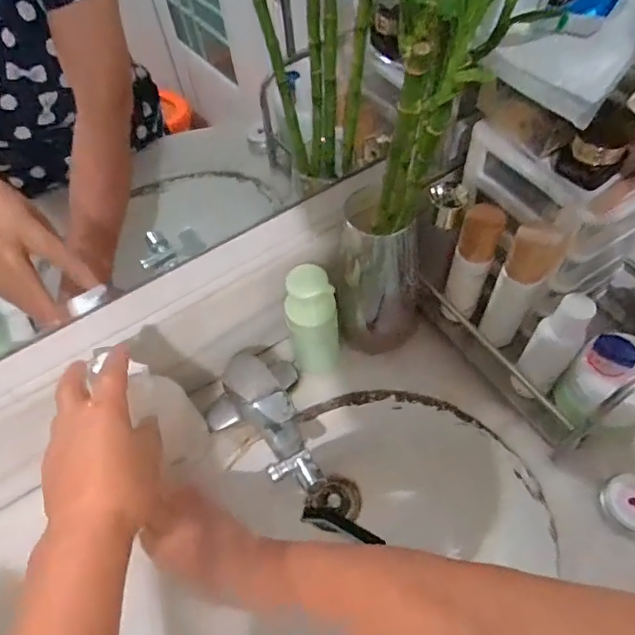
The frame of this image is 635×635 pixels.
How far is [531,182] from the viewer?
465 mm

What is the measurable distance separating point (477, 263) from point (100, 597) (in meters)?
0.445

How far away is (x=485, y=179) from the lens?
1.701 ft

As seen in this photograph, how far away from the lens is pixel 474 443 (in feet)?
2.147

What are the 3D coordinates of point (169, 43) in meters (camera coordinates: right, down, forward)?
(-0.554, -1.025, 1.852)

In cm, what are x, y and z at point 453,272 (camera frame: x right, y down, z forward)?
(15.2, -5.0, 55.1)

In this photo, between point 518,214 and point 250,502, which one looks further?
point 250,502

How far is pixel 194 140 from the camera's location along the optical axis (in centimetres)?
95.6

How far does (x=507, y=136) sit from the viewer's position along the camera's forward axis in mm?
488

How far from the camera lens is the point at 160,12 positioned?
69.84 inches

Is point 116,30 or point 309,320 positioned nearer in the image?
point 309,320

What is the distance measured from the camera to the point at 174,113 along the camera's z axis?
6.467 ft

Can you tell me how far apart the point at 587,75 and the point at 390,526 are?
23.02 inches

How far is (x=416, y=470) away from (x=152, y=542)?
36.3 centimetres

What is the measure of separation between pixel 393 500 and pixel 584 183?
474mm

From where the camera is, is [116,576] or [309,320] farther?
[309,320]

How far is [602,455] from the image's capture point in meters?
0.538

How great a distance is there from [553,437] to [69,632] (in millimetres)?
473

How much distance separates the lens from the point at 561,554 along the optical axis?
1.714 feet

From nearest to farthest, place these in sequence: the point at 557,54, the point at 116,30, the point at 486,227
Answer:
the point at 557,54 < the point at 486,227 < the point at 116,30

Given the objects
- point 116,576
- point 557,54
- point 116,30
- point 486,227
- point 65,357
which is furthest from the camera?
point 116,30

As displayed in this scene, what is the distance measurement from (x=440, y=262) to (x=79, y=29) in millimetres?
538

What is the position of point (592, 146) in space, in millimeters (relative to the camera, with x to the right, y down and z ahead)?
(234, -146, 422)
